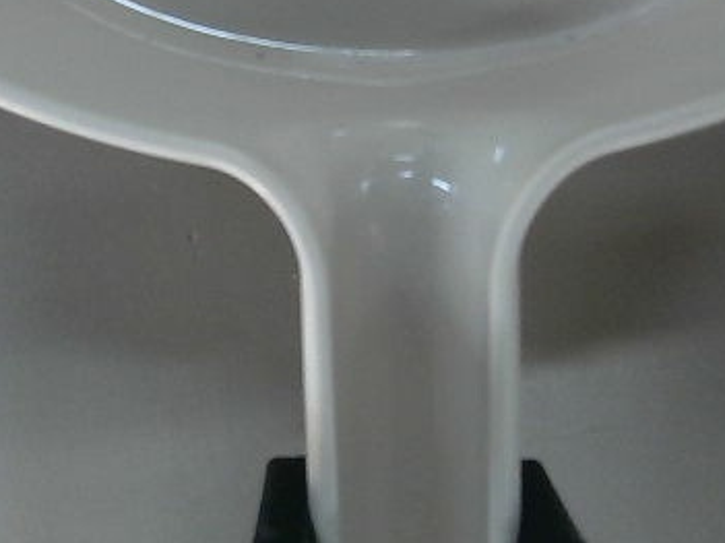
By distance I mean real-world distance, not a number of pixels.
How far from the spot at pixel (674, 259) is the spot at pixel (358, 339)?
Answer: 10.1 cm
What's the camera depth reading for the spot at pixel (89, 393)?
Answer: 22.3 cm
i need the depth for the spot at pixel (579, 403)
Answer: 22.2 cm
